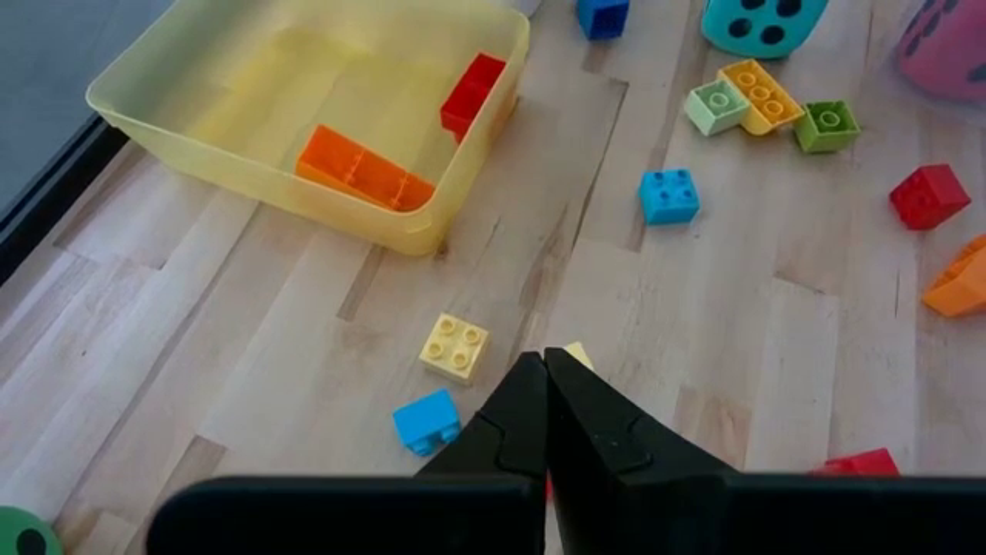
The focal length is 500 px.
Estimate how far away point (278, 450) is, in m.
0.290
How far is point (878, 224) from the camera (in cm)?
34.8
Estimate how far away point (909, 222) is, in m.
0.343
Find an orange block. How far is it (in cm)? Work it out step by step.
Location: (362, 167)
Endpoints: (354, 197), (376, 154)
Size in pixels = √((376 − 354)² + (197 − 154)²) = 48 px
True size ≈ 3.1 cm
Distance = focal length × true size ÷ size in pixels = 500 × 3.1 ÷ 48 = 32.3 cm
